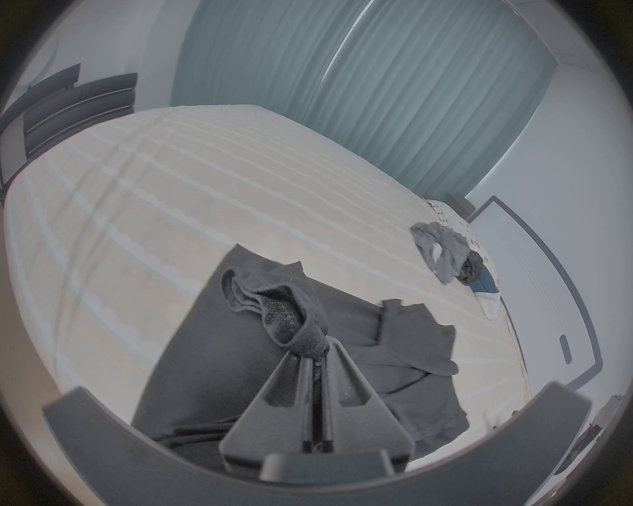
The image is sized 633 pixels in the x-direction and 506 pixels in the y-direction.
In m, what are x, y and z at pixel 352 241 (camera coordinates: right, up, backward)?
(0.074, 0.024, -0.335)

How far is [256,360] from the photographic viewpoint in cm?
13.1

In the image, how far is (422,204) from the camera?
1040mm

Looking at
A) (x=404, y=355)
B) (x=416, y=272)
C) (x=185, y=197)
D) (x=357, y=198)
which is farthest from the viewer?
(x=357, y=198)

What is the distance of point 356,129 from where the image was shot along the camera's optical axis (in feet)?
3.959

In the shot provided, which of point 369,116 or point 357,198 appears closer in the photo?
point 357,198

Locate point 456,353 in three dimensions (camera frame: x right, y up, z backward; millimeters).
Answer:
(304, -216, -268)

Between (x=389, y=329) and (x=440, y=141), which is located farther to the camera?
(x=440, y=141)

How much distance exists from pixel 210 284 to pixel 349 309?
0.173m

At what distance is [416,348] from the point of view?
0.210 m

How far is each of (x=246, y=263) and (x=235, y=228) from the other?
0.217ft

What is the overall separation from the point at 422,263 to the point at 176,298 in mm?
524

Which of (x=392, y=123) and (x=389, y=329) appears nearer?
(x=389, y=329)

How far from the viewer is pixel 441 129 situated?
1.015 meters

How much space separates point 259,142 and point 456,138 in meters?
1.613

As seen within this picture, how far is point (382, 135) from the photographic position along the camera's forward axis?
3.909 ft

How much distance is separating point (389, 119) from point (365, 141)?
275mm

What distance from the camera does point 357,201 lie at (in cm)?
48.3

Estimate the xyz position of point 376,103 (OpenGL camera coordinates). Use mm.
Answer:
(486, 1184, -1026)

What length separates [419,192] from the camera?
4.745 feet

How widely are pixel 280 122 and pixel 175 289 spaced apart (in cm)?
101.7

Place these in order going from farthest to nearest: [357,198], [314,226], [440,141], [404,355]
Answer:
[440,141] → [357,198] → [314,226] → [404,355]

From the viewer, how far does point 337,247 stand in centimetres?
30.1
